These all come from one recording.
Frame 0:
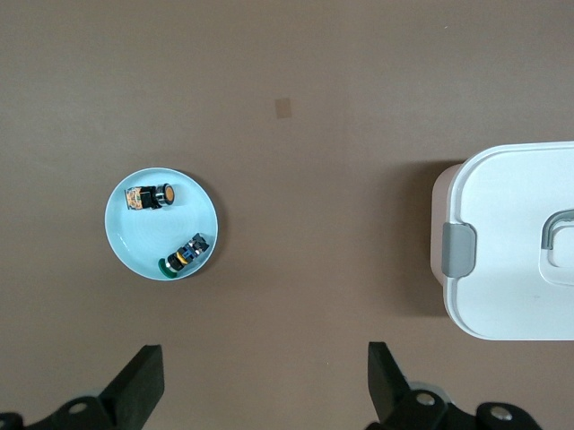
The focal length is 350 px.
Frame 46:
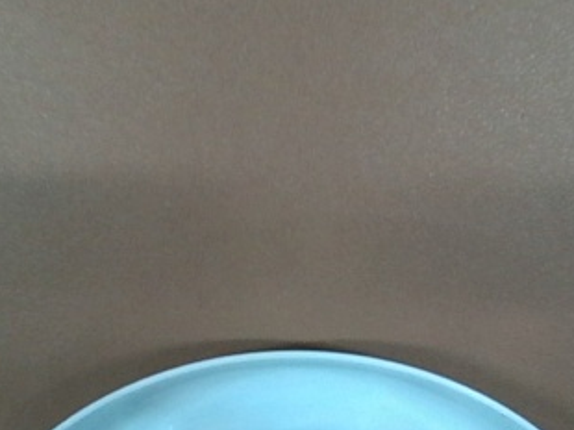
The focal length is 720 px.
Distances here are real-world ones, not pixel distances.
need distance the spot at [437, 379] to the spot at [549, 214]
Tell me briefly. 4.9 centimeters or so.
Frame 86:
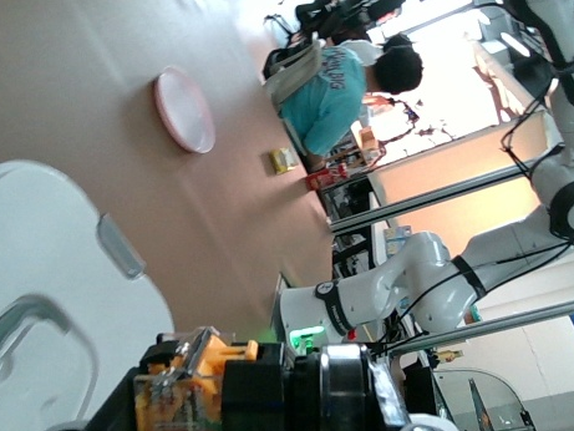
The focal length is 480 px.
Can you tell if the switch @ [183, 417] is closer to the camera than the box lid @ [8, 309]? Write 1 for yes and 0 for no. 1
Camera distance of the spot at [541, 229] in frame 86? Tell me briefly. I'd say 90.9 centimeters.
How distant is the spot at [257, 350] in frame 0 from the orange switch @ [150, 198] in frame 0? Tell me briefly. Best guess: 31.3 centimeters.
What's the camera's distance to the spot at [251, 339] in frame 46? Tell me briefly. Estimated at 17.8 centimeters.
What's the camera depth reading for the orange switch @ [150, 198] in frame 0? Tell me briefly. About 53.5 centimeters.
